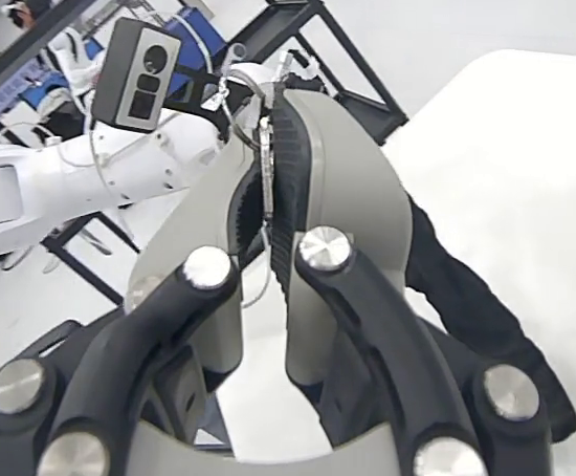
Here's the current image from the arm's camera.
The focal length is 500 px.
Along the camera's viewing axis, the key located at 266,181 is 112 millimeters out.
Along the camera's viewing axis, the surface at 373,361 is 77 millimeters out.
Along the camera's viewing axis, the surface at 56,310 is 2897 millimeters out.
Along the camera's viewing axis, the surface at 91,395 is 71 millimeters out.
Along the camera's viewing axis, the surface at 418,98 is 2091 millimeters out.
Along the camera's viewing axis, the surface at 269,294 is 700 millimeters out.
